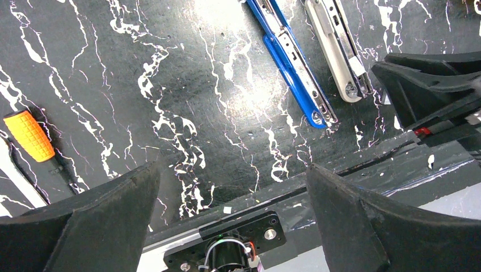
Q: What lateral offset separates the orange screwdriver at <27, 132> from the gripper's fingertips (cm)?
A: 24 left
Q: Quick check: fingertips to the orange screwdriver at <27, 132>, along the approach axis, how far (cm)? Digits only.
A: 10
